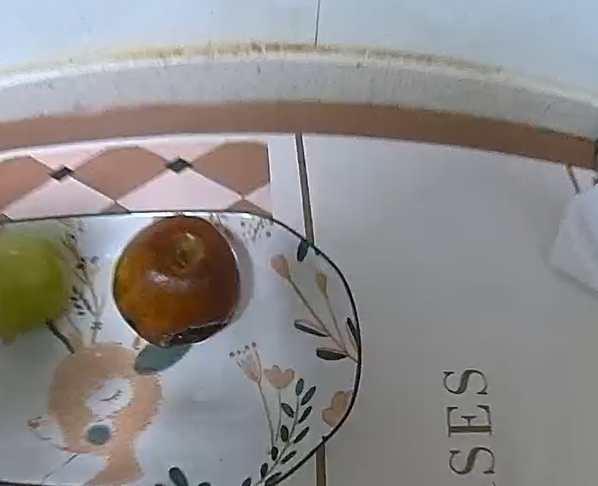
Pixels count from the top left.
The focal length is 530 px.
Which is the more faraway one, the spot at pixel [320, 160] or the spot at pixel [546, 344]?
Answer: spot at pixel [320, 160]
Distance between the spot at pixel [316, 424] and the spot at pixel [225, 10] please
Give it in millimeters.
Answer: 267
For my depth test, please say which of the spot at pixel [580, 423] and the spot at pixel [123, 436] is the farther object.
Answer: spot at pixel [580, 423]
